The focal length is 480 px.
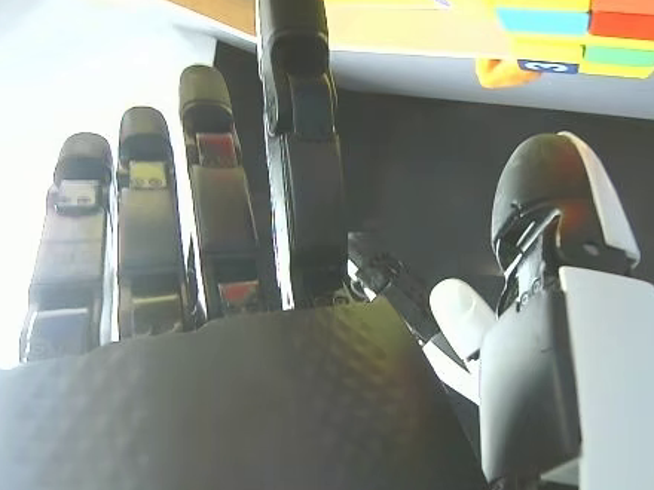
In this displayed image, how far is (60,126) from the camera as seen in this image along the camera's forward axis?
1.342 feet

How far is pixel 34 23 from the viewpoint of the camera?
0.367 m

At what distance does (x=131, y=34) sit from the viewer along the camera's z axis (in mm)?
426

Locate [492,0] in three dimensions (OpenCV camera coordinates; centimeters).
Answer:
(5.0, -7.4, 14.3)

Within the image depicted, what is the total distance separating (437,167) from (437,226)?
9.5 centimetres

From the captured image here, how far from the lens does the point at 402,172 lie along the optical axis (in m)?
0.759

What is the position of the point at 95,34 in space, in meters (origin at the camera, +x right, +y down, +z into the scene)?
(-0.193, -0.176, 0.404)

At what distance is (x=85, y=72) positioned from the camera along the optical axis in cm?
41.0

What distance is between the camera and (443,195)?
0.753 meters

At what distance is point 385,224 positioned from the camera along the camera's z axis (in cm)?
78.5

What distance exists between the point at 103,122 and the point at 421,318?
0.328 meters

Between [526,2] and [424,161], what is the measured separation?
61.7 centimetres

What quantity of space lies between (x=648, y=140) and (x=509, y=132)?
21.2 cm

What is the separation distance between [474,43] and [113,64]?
0.319 m

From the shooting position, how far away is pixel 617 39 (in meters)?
0.161

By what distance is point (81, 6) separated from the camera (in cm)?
38.6

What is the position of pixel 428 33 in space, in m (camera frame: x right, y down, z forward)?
(0.056, -0.116, 0.263)
